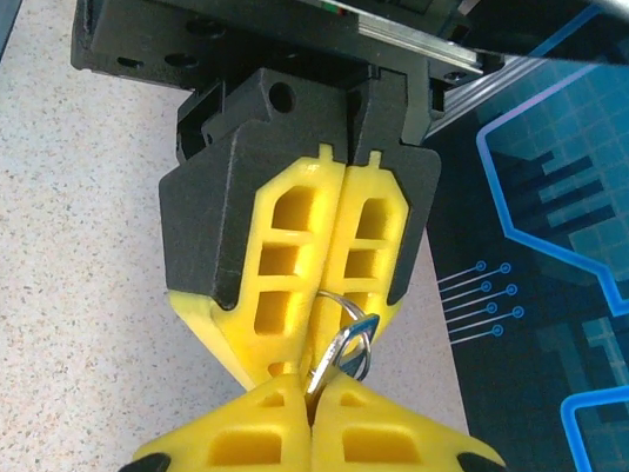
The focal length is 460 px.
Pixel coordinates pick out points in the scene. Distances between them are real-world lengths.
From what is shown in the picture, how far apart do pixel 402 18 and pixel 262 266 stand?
65 millimetres

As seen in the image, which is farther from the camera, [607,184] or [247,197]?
[607,184]

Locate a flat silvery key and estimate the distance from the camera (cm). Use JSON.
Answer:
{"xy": [338, 350], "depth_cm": 9.5}

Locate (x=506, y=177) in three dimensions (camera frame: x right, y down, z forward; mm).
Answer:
(327, -101, 791)

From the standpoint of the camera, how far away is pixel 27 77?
1.479 ft

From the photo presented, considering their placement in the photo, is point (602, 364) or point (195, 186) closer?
point (195, 186)

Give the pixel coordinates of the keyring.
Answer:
(340, 297)

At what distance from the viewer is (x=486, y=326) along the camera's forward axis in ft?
2.437

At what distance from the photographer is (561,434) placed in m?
0.625

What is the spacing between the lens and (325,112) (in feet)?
0.315

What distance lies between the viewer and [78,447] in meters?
0.357

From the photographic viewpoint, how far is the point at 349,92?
0.102m

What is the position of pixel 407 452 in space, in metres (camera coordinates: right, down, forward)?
(0.014, 0.033, 0.071)

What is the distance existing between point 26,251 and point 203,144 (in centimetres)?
33.5

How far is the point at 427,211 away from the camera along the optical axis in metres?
0.113

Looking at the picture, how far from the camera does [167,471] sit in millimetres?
60

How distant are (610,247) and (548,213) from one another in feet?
0.341

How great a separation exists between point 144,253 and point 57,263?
83 millimetres
